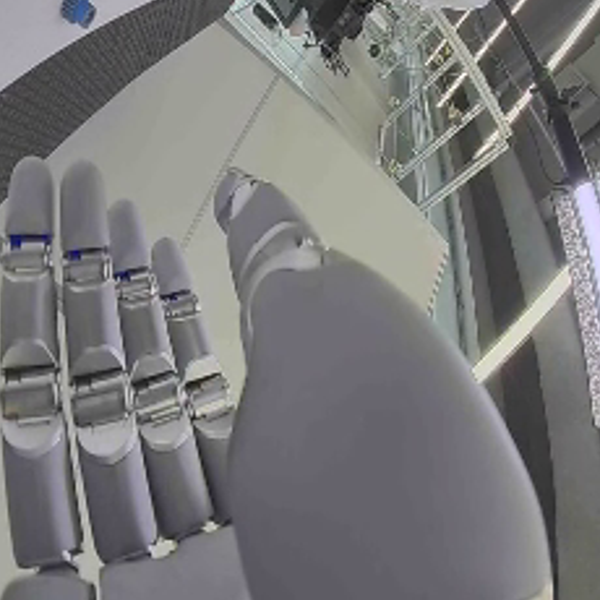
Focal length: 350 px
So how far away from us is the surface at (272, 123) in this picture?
About 120.3 cm from the camera.
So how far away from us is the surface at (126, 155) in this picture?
About 97.9 cm from the camera.
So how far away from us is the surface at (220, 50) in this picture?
About 108.0 cm from the camera.
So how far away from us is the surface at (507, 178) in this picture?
About 278.0 cm from the camera.
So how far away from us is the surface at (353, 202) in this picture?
About 137.5 cm from the camera.
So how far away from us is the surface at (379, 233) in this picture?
About 144.5 cm from the camera.
